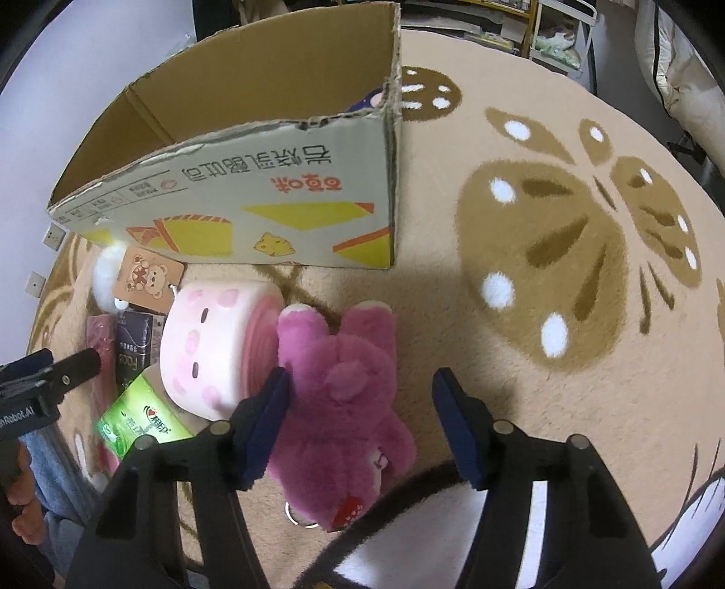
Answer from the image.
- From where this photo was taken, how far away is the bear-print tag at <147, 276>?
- Around 15.5 cm
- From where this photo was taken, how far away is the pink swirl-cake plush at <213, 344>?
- Around 10.9 cm
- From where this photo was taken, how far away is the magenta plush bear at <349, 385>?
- Around 10.7 cm
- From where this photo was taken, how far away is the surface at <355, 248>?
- Around 13.9 cm
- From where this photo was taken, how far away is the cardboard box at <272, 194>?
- Around 9.6 cm
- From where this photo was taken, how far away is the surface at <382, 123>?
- Around 6.3 cm
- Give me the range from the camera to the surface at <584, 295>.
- Around 14.3 cm
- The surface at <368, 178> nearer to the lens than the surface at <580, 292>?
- Yep
